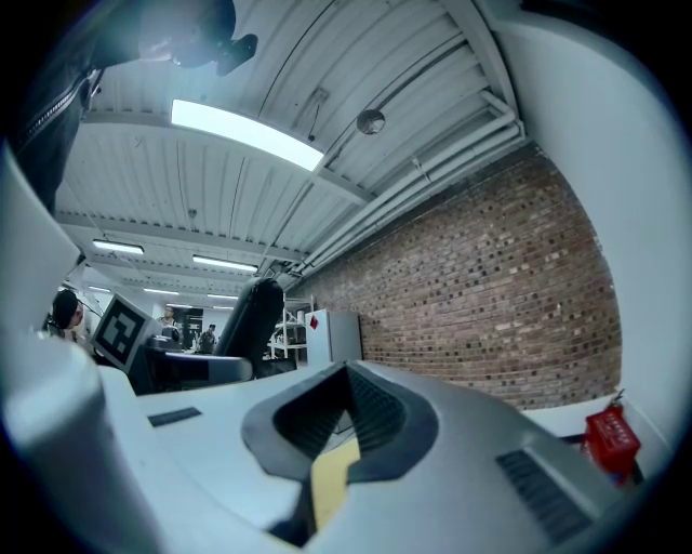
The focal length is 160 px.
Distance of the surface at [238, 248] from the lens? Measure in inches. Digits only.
97.4
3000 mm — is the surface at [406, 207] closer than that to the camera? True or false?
true
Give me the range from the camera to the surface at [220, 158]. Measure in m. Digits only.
1.164
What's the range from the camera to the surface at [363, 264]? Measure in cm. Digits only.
229.9
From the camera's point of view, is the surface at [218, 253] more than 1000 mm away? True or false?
true
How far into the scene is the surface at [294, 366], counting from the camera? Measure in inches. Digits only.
67.0
